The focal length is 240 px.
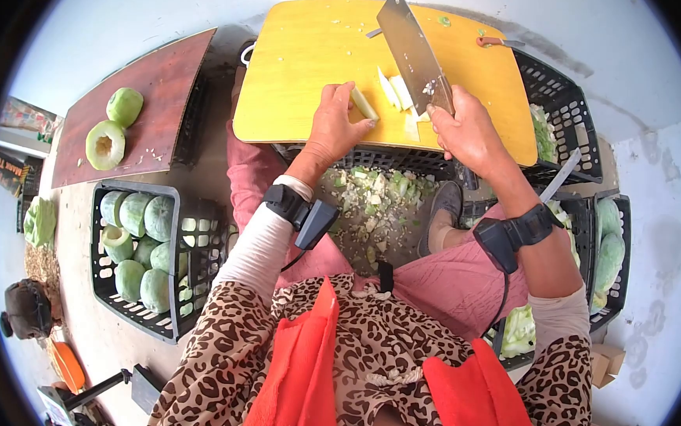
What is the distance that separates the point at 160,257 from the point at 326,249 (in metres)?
0.513

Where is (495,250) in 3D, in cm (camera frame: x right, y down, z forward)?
(17.1, 4.0, 22.3)

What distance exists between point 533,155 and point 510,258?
0.986 ft

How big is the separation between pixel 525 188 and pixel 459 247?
0.632 ft

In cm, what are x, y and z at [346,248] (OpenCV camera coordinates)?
(1.5, 9.9, 66.5)

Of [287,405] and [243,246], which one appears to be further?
[243,246]

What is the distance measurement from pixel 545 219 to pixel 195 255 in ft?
2.223

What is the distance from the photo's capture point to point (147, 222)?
49.8 cm

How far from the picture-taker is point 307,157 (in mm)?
313

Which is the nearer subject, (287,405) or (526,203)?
(287,405)

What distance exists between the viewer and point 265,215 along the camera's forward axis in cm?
29.1

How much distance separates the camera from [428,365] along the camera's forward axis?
0.162m

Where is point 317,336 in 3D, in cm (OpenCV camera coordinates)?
(-2.0, 10.1, 17.9)

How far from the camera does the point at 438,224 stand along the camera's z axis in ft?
1.909

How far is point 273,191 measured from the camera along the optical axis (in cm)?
29.3

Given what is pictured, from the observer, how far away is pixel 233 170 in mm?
506

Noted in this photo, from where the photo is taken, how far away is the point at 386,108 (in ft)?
1.231

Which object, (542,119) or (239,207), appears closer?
(239,207)

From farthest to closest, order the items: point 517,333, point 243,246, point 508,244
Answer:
1. point 517,333
2. point 243,246
3. point 508,244

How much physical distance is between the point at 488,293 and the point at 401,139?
275 mm

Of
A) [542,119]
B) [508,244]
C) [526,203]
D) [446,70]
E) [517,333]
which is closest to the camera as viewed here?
[526,203]

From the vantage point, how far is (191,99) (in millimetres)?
597

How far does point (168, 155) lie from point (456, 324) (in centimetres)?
62.0
